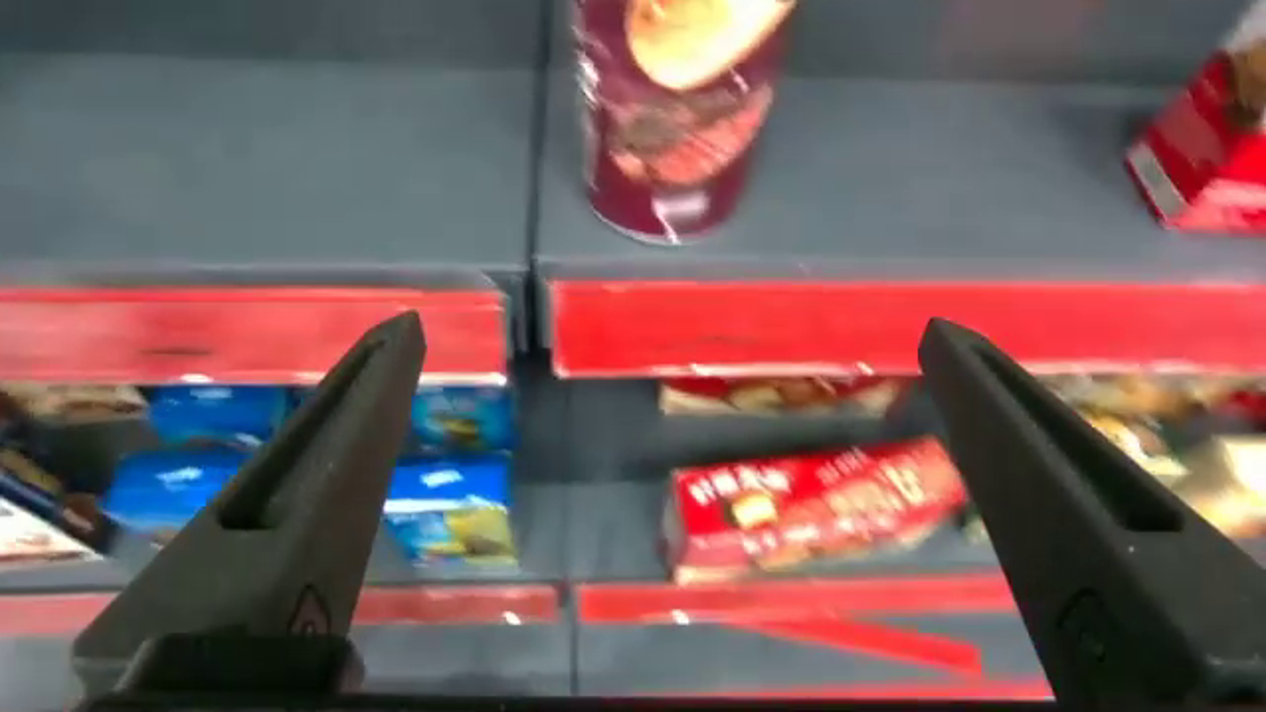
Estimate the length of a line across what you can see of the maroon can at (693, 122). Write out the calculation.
Physical size ~ 6.0 cm
Endpoints: (584, 122), (762, 122)
Size in pixels = 762 - 584 = 178 px
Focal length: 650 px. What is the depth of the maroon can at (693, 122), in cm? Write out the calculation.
Depth = focal length * physical size / size in pixels = 650 * 6.0 / 178 = 21.9 cm
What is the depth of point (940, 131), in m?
0.29
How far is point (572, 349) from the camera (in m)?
0.25
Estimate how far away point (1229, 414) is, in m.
0.53
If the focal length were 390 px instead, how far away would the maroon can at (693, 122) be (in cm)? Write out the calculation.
Depth = focal length * physical size / size in pixels = 390 * 6.0 / 178 = 13.1 cm
